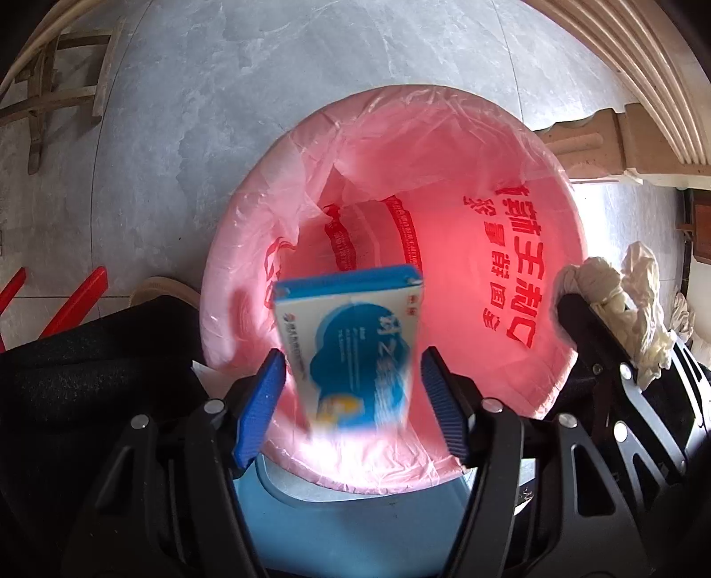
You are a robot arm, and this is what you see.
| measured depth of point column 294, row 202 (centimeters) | 13.0 |
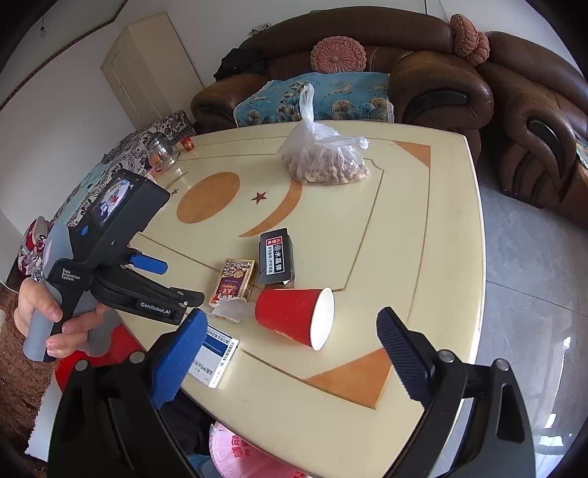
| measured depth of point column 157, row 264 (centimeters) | 26.1 |
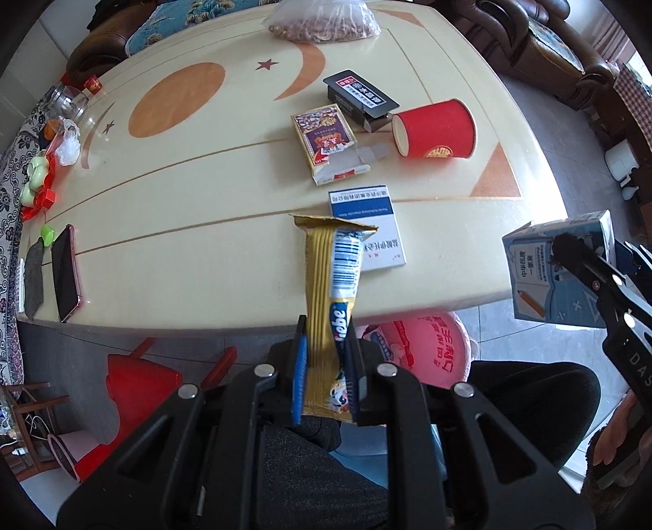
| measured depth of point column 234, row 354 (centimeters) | 67.0 |
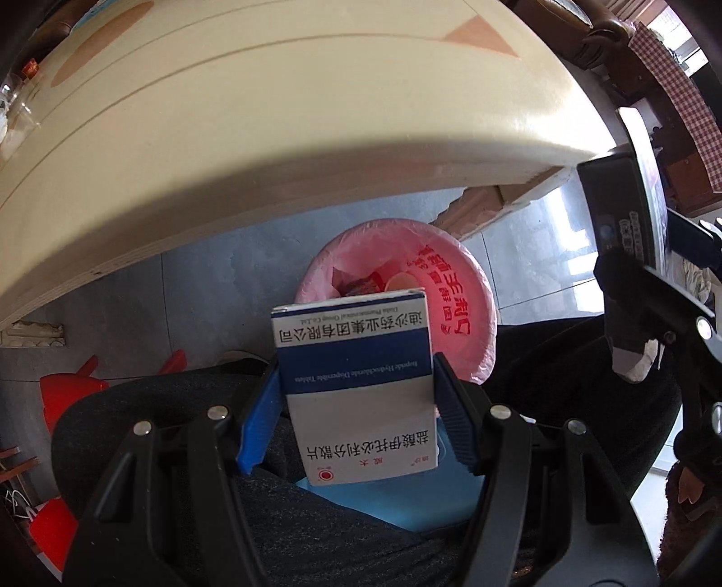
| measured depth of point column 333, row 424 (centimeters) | 10.3 |
